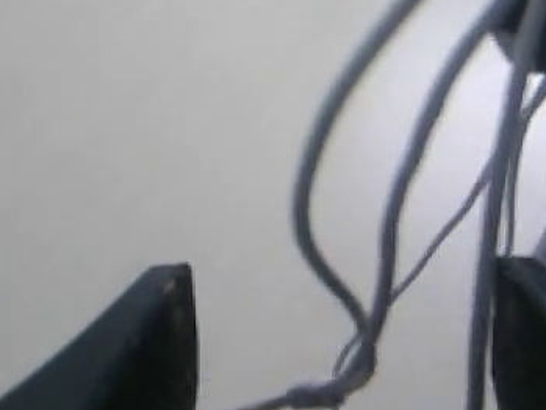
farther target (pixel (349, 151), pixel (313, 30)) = pixel (313, 30)
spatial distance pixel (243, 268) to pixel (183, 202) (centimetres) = 8
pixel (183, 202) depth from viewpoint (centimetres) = 61
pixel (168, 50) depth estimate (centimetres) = 75
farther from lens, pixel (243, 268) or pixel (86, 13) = pixel (86, 13)
